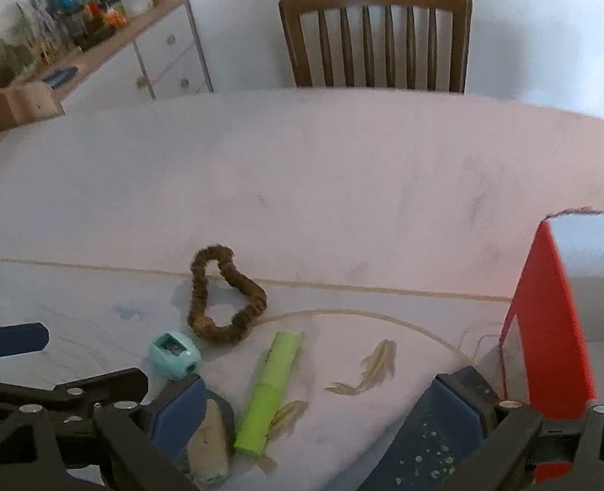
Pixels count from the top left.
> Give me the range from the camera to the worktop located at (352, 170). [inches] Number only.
15.8
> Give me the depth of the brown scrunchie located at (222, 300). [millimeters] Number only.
317
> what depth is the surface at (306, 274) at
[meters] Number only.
0.322
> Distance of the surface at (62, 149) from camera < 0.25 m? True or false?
false
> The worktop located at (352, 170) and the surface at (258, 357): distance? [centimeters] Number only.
20.3
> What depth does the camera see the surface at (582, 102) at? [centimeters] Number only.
103.6
